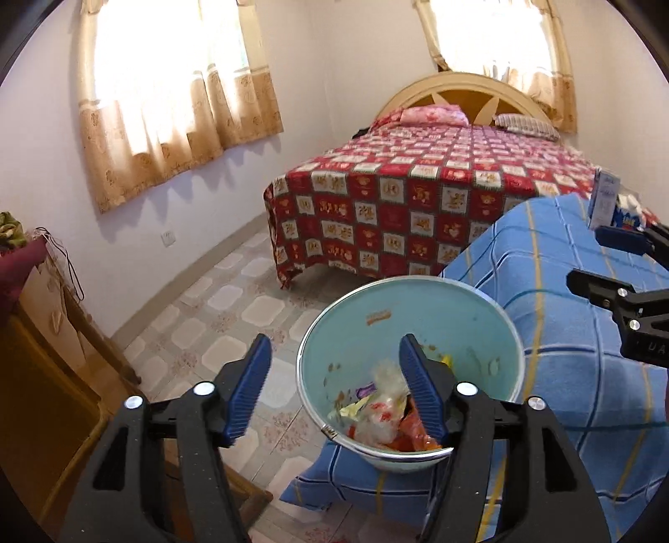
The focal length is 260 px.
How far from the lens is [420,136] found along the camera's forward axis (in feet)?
4.308

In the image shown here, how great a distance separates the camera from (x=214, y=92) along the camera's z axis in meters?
1.185

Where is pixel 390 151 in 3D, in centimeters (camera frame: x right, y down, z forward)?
(23.1, -51.8, 97.6)

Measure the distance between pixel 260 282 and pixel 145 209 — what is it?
80.9 cm

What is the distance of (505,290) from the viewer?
27.4 cm

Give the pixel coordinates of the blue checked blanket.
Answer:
(564, 346)

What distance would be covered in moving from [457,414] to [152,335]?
1540 mm

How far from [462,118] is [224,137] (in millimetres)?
1831

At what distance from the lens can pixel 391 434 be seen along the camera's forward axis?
0.831 feet

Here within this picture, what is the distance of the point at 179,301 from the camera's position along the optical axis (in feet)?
4.492

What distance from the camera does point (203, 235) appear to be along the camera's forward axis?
1540 millimetres

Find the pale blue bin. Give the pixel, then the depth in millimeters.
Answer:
[494, 329], 243 millimeters

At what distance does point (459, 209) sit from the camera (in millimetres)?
683

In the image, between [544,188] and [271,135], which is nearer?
[544,188]

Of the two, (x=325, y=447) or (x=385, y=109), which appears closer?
(x=325, y=447)

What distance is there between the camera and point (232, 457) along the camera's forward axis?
640 millimetres

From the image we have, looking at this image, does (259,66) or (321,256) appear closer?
(321,256)

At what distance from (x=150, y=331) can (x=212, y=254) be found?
675 millimetres

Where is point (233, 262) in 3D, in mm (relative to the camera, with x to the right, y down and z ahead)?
(-677, -81, 1624)
